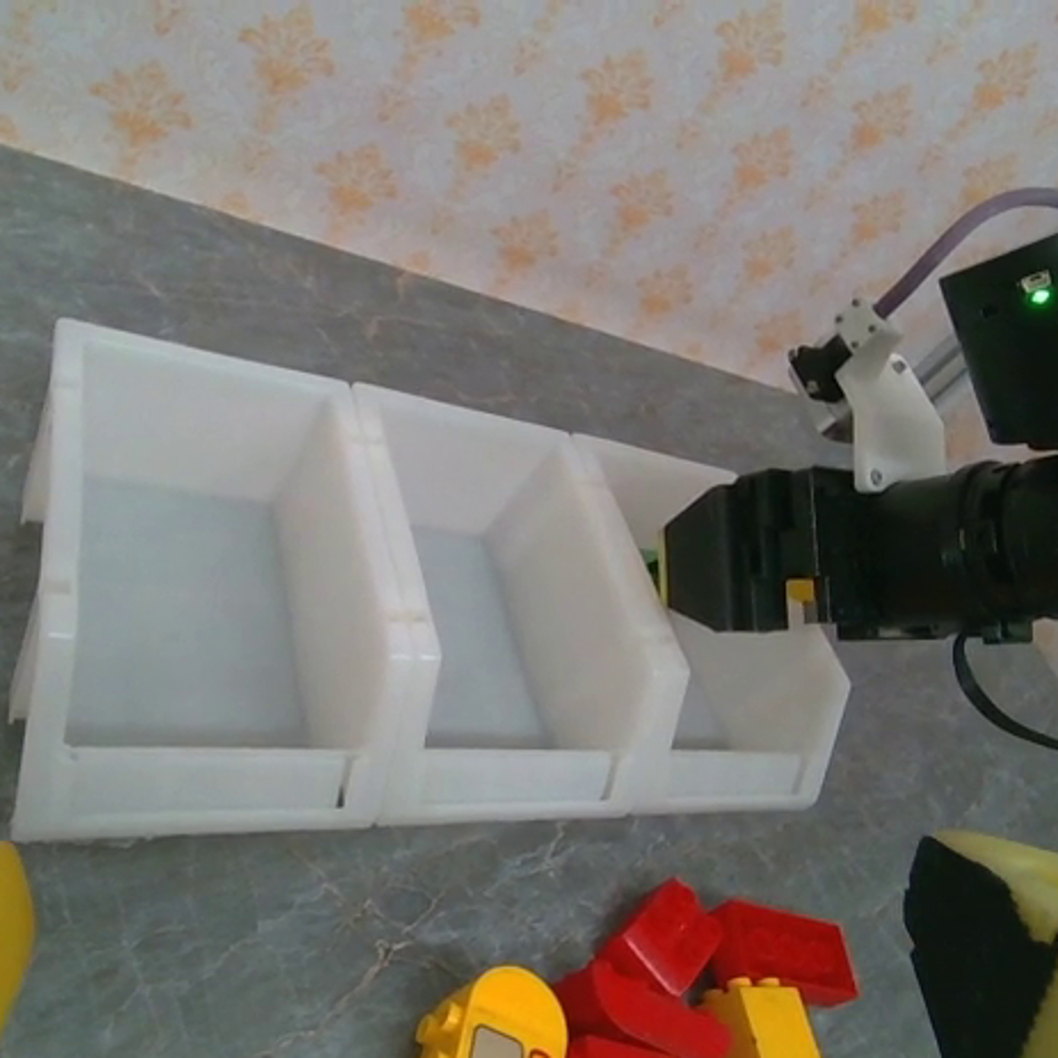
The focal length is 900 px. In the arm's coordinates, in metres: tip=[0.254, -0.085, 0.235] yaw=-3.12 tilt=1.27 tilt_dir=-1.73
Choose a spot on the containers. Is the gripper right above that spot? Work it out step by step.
Containers: at (394, 789)
Where the gripper would land: below the picture
Offset right in the picture: about 0.075 m
Offset up in the picture: about 0.123 m
Picture right, in the arm's axes = (cos(yaw), sin(yaw)) = (cos(-3.12), sin(-3.12)) = (-1.000, -0.022)
Picture up, in the arm's axes = (-sin(yaw), cos(yaw)) = (0.022, -1.000)
Move = offset right * picture right + offset up * picture up = 0.075 * (-1.000, -0.022) + 0.123 * (0.022, -1.000) = (-0.072, -0.125) m
New position = tip + move = (0.254, -0.085) + (-0.072, -0.125) = (0.182, -0.210) m
Length of the move = sqrt((-0.072)^2 + (-0.125)^2) = 0.144 m
Lined up (within 0.02 m)? 0.144 >= 0.02, so no
